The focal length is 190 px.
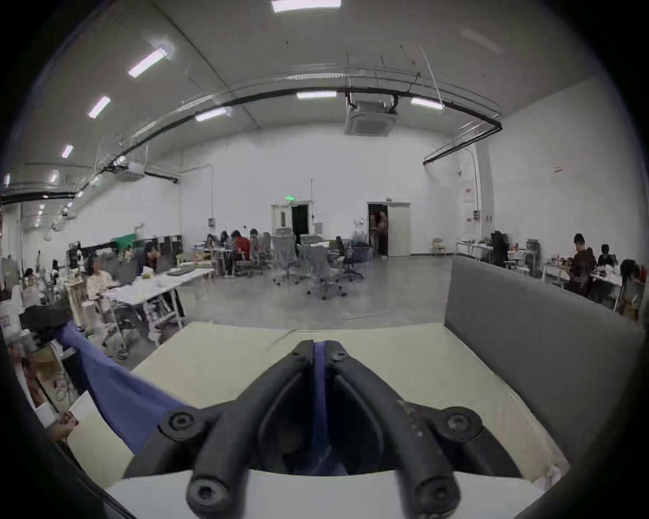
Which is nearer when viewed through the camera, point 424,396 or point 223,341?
point 424,396

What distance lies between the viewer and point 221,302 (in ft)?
10.120

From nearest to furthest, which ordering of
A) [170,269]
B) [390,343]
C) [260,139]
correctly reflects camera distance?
[390,343], [170,269], [260,139]

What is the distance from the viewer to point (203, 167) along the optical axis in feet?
18.670

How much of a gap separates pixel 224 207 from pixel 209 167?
1762mm

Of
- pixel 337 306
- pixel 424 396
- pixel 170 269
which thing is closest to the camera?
pixel 424 396

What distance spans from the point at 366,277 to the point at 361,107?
3609 mm

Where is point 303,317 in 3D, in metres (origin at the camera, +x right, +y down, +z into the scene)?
(-0.295, 0.807, 2.600)

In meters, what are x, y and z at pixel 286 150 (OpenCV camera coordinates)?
(-1.236, -3.576, 5.535)

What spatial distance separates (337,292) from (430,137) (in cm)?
615.7

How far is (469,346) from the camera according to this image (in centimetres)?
87.4

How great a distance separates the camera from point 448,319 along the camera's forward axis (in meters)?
1.144

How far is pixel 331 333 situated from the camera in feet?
4.073

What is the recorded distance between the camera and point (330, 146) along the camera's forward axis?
5458mm

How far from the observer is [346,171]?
563.7 centimetres

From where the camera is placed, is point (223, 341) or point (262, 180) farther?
point (262, 180)

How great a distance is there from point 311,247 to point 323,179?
3667mm

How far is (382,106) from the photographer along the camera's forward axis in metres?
2.785

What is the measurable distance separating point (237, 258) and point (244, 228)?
5.696 feet

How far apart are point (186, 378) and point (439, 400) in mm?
1221

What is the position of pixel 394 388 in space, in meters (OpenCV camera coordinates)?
(0.321, 0.585, 0.713)

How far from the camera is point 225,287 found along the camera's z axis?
12.894 ft
